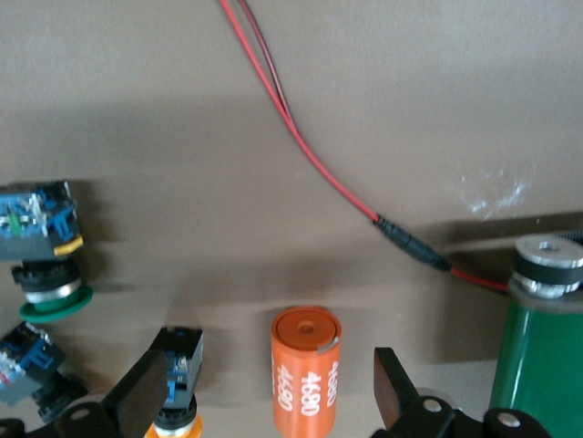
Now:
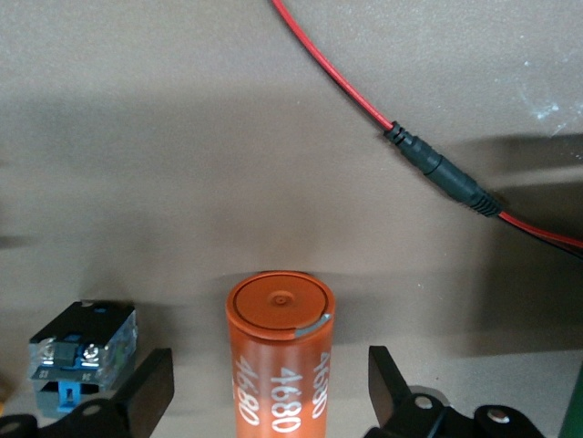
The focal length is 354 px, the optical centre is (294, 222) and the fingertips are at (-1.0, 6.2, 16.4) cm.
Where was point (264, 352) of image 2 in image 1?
[296, 362]
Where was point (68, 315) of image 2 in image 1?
[162, 337]
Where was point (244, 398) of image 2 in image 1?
[282, 392]
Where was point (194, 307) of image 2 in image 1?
[243, 330]
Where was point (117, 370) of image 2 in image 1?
[195, 374]
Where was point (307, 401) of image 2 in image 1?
[324, 394]
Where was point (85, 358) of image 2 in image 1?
[178, 366]
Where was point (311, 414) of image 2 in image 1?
[326, 403]
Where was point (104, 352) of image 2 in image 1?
[190, 363]
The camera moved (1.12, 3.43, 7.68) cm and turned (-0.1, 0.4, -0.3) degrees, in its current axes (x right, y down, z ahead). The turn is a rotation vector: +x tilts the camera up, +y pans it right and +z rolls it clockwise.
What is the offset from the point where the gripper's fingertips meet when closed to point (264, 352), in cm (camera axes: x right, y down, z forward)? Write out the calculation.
In image 1: (296, 362)
Lens distortion: small
With the camera's turn undone = (296, 362) rotated by (0.1, -0.4, 0.3) degrees = (293, 361)
Shift in x = 293 - 264 = 29 px
Pixels from centre = 293 - 294 = -1 px
Depth = (focal length * move right - pixels from centre * move ahead) / shift = (354 * 1.12 - (-1) * 7.68) / 29 = (396.48 - (-7.68)) / 29 = 404.16 / 29 = 13.9 cm
Right of the camera = (x - centre x) * depth / focal length = (264 - 294) * 13.9 / 354 = -1.2 cm
Down from the camera = (y - centre y) * depth / focal length = (352 - 222) * 13.9 / 354 = 5.1 cm
From the fingertips = (right, down, depth) - fingertips = (-1.2, 5.1, 13.9) - (-1.0, 6.2, 16.4) = (-0.2, -1.1, -2.5) cm
Between the fingers? maybe
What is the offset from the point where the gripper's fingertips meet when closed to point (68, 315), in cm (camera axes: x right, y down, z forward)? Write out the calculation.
In image 1: (162, 337)
Lens distortion: small
With the camera's turn undone = (162, 337) rotated by (0.1, -0.4, 0.3) degrees = (159, 336)
Shift in x = 159 - 68 = 91 px
Pixels from centre = 159 - 294 = -135 px
Depth = (focal length * move right - pixels from centre * move ahead) / shift = (354 * 1.12 - (-135) * 7.68) / 91 = (396.48 - (-1036.8)) / 91 = 1433.28 / 91 = 15.8 cm
Right of the camera = (x - centre x) * depth / focal length = (68 - 294) * 15.8 / 354 = -10.1 cm
Down from the camera = (y - centre y) * depth / focal length = (315 - 222) * 15.8 / 354 = 4.2 cm
From the fingertips = (right, down, depth) - fingertips = (-10.1, 4.2, 15.8) - (-1.0, 6.2, 16.4) = (-9.1, -2.0, -0.6) cm
Between the fingers? no
